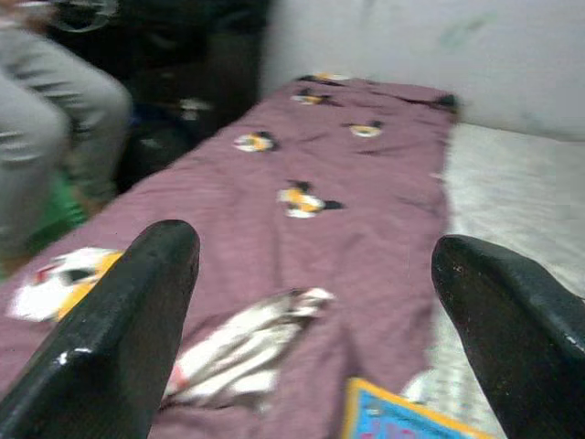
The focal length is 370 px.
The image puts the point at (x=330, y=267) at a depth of 56.7 cm.
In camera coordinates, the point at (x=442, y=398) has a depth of 42.1 cm.
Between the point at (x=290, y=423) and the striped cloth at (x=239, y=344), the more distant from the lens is the striped cloth at (x=239, y=344).
